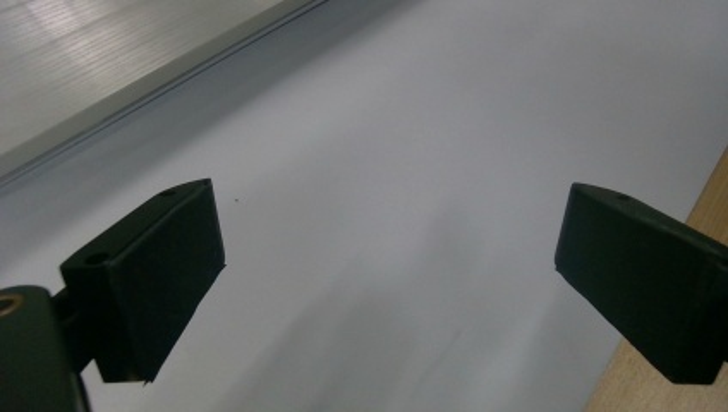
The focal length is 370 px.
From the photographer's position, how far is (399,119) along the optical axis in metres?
0.196

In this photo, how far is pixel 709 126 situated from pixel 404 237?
17.8 cm

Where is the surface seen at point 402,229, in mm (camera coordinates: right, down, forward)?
(16, 10, 160)

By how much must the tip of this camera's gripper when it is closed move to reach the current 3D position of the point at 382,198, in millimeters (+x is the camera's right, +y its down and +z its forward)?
(-2, -6, 57)

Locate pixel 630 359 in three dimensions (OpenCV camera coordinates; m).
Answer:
(0.099, 0.057, 0.138)

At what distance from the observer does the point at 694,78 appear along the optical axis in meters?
0.215

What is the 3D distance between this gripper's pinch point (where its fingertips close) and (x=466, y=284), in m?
0.054

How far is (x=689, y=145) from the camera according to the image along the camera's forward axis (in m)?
0.187

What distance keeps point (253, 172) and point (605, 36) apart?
23.4 centimetres

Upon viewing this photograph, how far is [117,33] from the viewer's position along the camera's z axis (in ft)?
0.700

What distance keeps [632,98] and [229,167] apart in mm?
220

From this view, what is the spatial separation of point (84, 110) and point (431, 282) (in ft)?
0.600

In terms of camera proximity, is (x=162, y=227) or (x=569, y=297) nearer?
(x=162, y=227)

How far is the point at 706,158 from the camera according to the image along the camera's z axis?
18.2cm

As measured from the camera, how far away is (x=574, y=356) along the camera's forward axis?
0.131m

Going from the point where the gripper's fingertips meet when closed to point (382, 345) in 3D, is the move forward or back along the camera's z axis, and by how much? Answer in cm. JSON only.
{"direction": "forward", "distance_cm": 2.1}

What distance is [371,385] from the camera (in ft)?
0.413

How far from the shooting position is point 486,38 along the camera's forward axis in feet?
0.771

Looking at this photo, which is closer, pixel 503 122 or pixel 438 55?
pixel 503 122

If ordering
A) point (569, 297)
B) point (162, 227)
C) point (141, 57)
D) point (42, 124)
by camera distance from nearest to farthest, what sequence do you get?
point (162, 227)
point (569, 297)
point (42, 124)
point (141, 57)

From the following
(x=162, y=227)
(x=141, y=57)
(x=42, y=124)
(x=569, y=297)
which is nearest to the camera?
(x=162, y=227)

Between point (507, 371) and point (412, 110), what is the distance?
13.2 cm

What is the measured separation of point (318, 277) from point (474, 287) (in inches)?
2.41

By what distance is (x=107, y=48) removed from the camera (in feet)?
0.674

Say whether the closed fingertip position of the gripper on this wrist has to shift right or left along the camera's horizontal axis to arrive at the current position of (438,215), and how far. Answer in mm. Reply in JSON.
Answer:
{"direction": "right", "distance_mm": 23}

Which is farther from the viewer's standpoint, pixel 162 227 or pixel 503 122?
pixel 503 122

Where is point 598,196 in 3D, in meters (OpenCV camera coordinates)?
(0.052, -0.002, 0.082)
